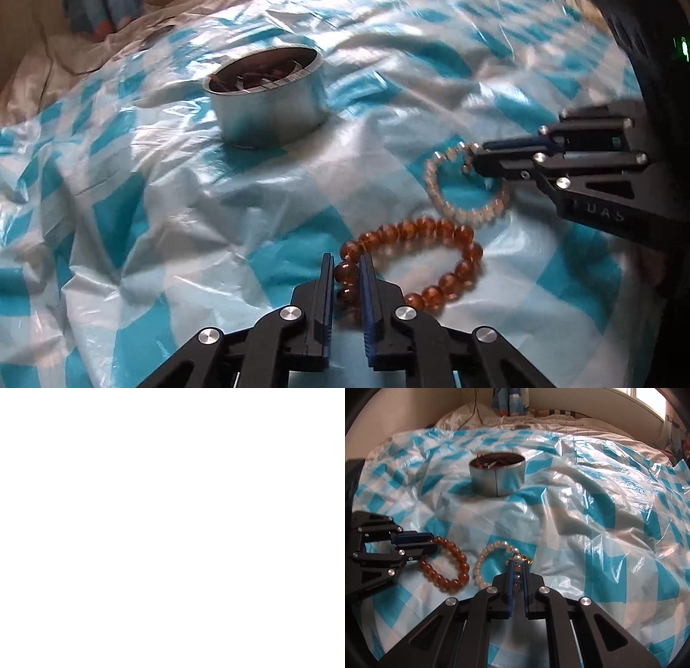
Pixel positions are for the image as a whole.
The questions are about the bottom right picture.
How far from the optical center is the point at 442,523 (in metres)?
0.167

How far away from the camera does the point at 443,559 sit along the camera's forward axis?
0.139m

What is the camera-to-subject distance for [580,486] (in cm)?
19.4

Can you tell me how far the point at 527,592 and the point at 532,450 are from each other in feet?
1.162

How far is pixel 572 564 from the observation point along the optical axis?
0.407 ft

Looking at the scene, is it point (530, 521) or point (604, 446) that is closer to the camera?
point (530, 521)

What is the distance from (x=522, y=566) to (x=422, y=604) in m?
0.117

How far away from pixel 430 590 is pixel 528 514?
5.89 inches

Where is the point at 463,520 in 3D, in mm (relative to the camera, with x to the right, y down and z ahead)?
(-72, -16, 165)

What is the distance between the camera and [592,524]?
0.154 meters

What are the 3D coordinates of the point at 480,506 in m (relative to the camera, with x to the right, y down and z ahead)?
(-0.051, -0.035, 0.175)

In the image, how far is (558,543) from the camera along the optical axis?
0.143m

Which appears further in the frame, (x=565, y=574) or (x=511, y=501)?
(x=511, y=501)

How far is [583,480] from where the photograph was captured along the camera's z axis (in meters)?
0.195

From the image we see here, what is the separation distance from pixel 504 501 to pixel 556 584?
0.422ft

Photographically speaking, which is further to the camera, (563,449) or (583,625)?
(563,449)

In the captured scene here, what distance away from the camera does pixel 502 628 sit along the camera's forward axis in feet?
0.286
